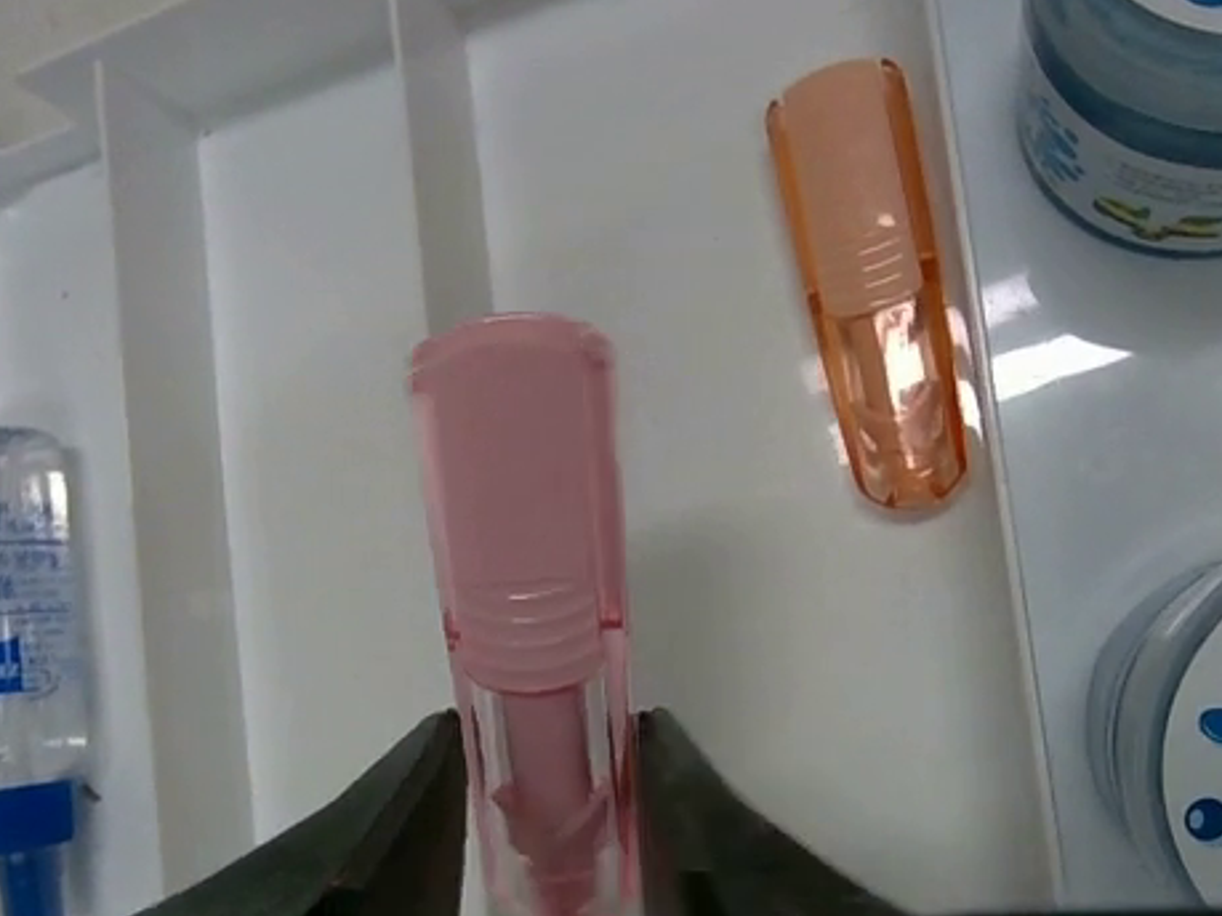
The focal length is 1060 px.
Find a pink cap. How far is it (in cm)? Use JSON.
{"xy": [512, 509], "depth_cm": 14.2}
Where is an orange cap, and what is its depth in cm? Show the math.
Location: (869, 270)
Opposite edges: (828, 64), (913, 509)
Apparent size = √((913 - 828)² + (509 - 64)²) = 453 px
Actual size ≈ 8.7 cm
Distance from the camera = focal length × actual size / apparent size = 1060 × 8.7 / 453 = 20.4 cm
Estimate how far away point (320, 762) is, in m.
0.252
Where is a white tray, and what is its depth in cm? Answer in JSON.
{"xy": [238, 43], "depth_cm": 24.8}
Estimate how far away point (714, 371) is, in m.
0.220
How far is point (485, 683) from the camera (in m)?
0.146
